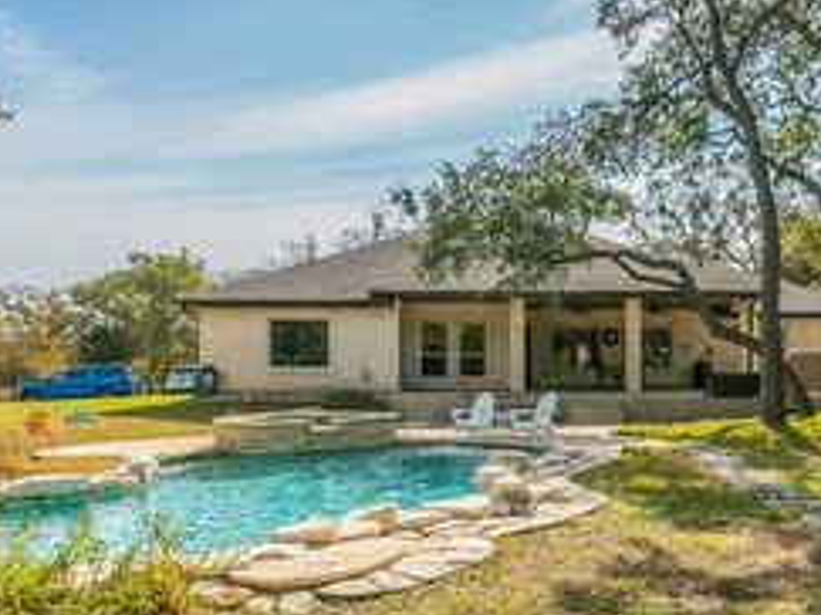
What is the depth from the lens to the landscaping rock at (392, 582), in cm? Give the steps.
Edges: (364, 578), (421, 583)
Physical size across the view: about 40.1 cm
Size in the image = sqrt((421 - 364)^2 + (583 - 578)^2) = 57 px
Focal length: about 840 px
Distance from the camera = focal length * physical size / size in the image = 840 * 40.1 / 57 = 590.9 cm
